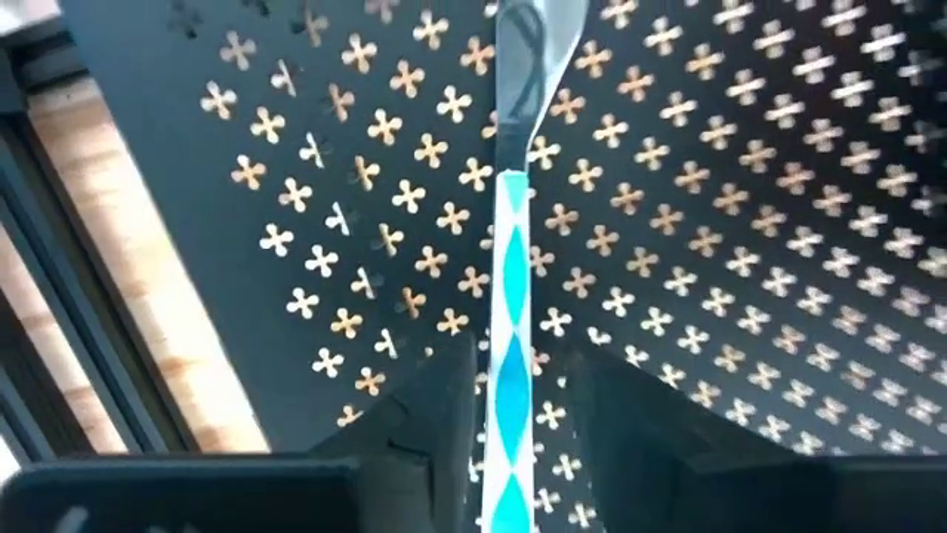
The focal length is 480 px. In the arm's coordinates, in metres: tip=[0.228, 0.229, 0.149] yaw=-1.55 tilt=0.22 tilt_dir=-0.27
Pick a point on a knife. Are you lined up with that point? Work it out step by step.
Knife: at (511, 317)
Where the gripper would land: (521, 352)
Error right in the image ≈ -0.002 m
Error up in the image ≈ 0.008 m
Image right, in the arm's axes = (cos(yaw), sin(yaw)) = (cos(-1.55), sin(-1.55)) = (0.021, -1.000)
Image up, in the arm's axes = (-sin(yaw), cos(yaw)) = (1.000, 0.021)
Move = error right × image right + error up × image up = -0.002 × (0.021, -1.000) + 0.008 × (1.000, 0.021) = (0.008, 0.002) m
Goal = tip + move = (0.228, 0.229) + (0.008, 0.002) = (0.236, 0.231) m
Distance to move = √(0.008² + 0.002²) = 0.008 m
Lined up (within 0.02 m)? 0.008 < 0.02, so yes
